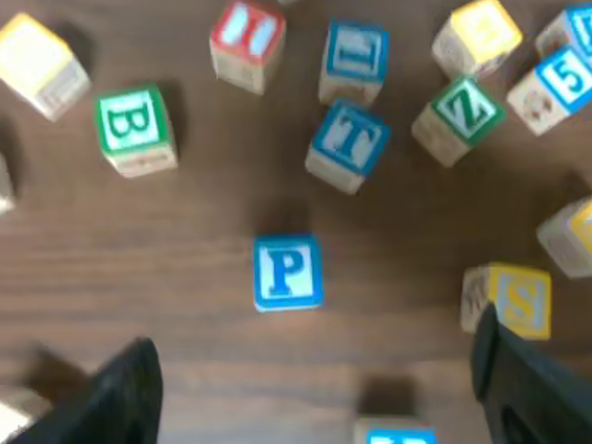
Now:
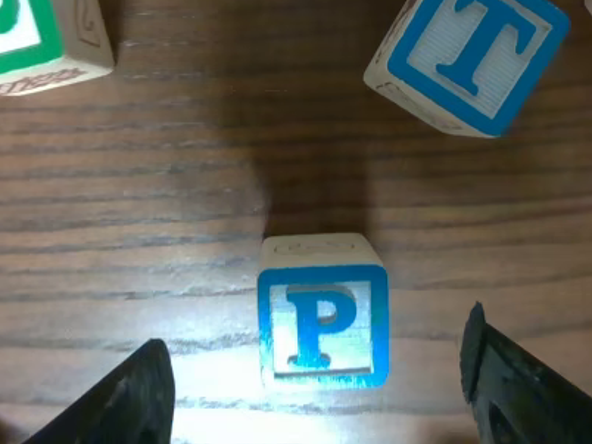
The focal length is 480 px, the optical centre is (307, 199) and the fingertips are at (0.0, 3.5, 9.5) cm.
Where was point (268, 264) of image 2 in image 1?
[258, 243]
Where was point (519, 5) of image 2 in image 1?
[367, 122]
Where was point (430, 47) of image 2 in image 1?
[330, 139]
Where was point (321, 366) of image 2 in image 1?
[286, 295]
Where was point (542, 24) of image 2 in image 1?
[378, 130]
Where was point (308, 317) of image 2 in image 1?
[279, 267]
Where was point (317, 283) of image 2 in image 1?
[283, 248]
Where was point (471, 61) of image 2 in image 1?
[349, 144]
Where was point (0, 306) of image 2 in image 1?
[94, 293]
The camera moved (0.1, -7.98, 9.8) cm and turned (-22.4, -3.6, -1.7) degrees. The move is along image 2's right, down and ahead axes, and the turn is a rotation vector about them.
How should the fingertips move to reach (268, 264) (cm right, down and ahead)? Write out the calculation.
In image 1: (258, 243)
Lens distortion: small
With the camera's turn undone = (258, 243) rotated by (22.4, 3.6, 1.7) degrees = (289, 50)
Parallax in y = 50 − 264 = -214 px
Pixels from centre = 50 − 199 = -149 px
Depth = (focal length × move down − pixels from centre × move ahead) / parallax = (480 × (-7.98) − (-149) × 9.8) / (-214) = (-3830.4 − (-1460.2)) / (-214) = -2370.2 / (-214) = 11.1 cm
Right of the camera = (x − centre x) × depth / focal length = (268 − 307) × 11.1 / 480 = -0.9 cm
Down from the camera = (y − centre y) × depth / focal length = (264 − 199) × 11.1 / 480 = 1.5 cm
From the fingertips = (right, down, depth) − fingertips = (-0.9, 1.5, 11.1) − (0.0, 3.5, 9.5) = (-0.9, -2.0, 1.6) cm
Between the fingers? no
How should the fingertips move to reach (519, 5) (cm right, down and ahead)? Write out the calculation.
In image 1: (367, 122)
Lens distortion: small
With the camera's turn undone = (367, 122) rotated by (22.4, 3.6, 1.7) degrees = (416, -95)
Parallax in x = 416 − 519 = -103 px
Pixels from centre = 416 − 307 = 109 px
Depth = (focal length × move right − pixels from centre × move ahead) / parallax = (480 × 0.1 − 109 × 9.8) / (-103) = (48 − 1068.2) / (-103) = -1020.2 / (-103) = 9.9 cm
Right of the camera = (x − centre x) × depth / focal length = (519 − 307) × 9.9 / 480 = 4.4 cm
Down from the camera = (y − centre y) × depth / focal length = (5 − 199) × 9.9 / 480 = -4.0 cm
From the fingertips = (right, down, depth) − fingertips = (4.4, -4.0, 9.9) − (0.0, 3.5, 9.5) = (4.4, -7.5, 0.4) cm
Between the fingers? no
